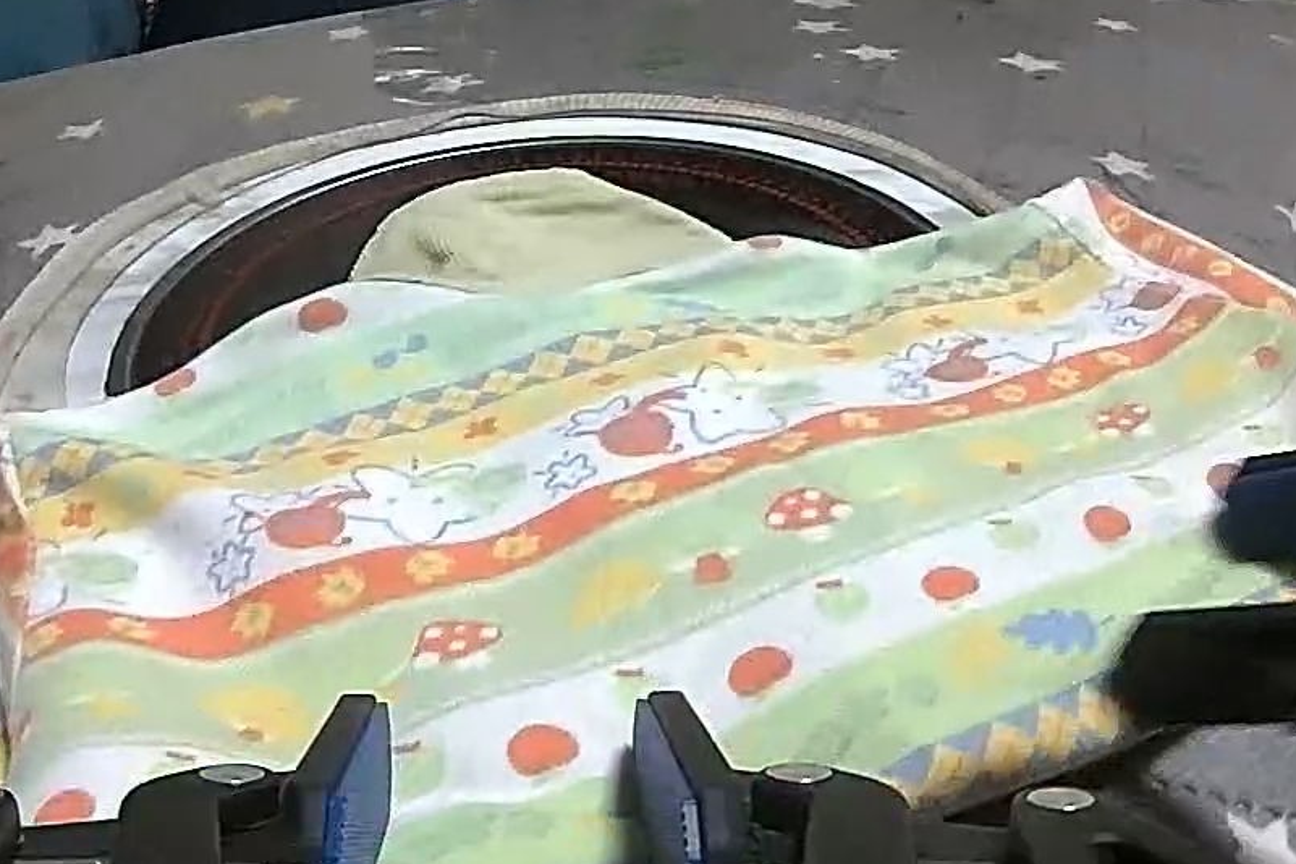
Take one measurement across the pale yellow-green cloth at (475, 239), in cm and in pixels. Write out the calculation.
Real size ≈ 8.9 cm
Edges: (358, 255), (686, 212)
Apparent size = √((686 - 358)² + (255 - 212)²) = 331 px
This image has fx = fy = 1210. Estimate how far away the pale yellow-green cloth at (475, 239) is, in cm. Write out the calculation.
Depth = focal length × real size / apparent size = 1210 × 8.9 / 331 = 32.5 cm
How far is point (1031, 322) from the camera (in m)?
0.262
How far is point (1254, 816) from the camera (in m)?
0.156
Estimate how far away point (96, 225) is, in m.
0.383
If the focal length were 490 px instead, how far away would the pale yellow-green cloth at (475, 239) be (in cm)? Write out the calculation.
Depth = focal length × real size / apparent size = 490 × 8.9 / 331 = 13.2 cm
